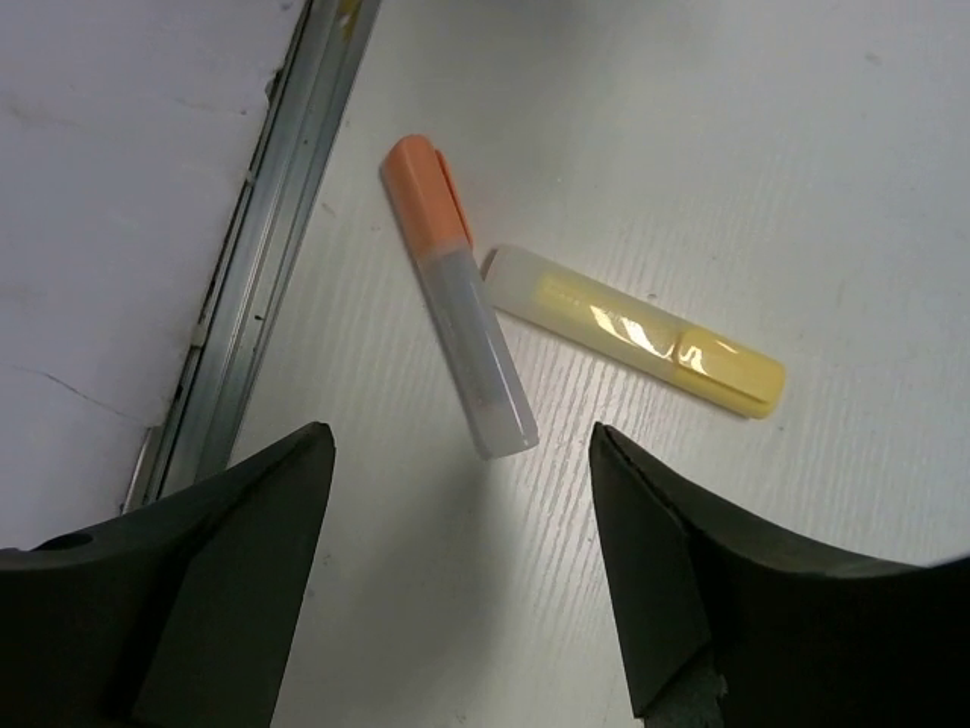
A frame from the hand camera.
Which way is the orange-capped highlighter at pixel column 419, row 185 from the fingertips, left or right, and how far (cm)? Digits only. Positive means left.
Answer:
1.8
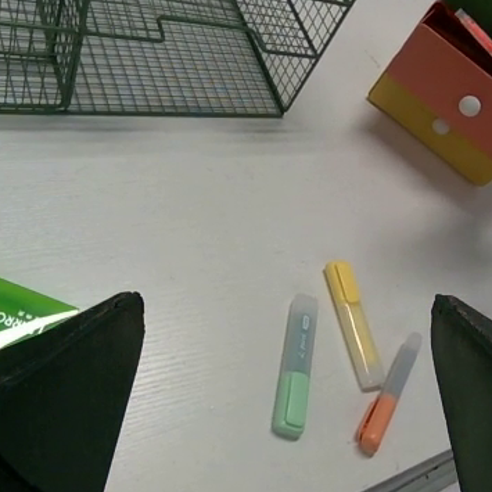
Which way is the orange pen from the fingertips, left or right, and how far (cm)? Digits only. Use signs: + is left.
Answer:
-6.5
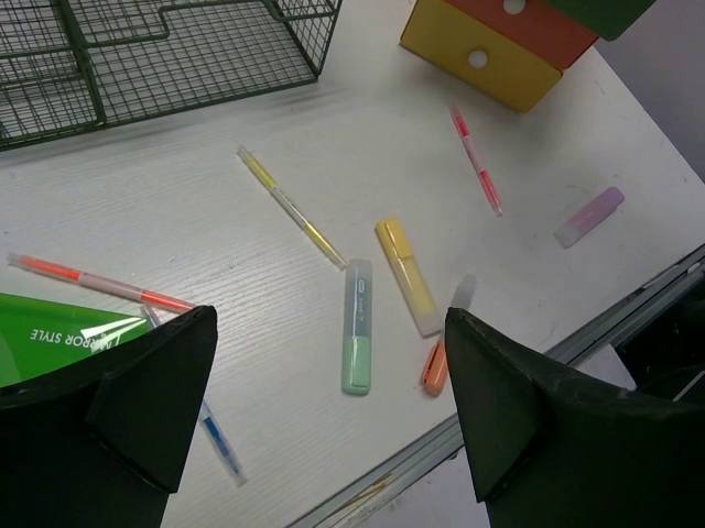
Which way is the green top drawer at pixel column 603, row 24 from the fingertips, left or right, and how far (cm)? Digits only. Positive means left.
Answer:
-23.6
